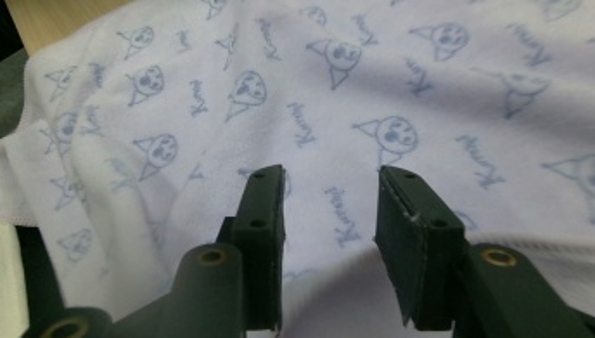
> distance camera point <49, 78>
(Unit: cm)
About 26.0 centimetres.
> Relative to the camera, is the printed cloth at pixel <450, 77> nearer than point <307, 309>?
Nope.
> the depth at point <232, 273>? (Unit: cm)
About 6.6 centimetres.
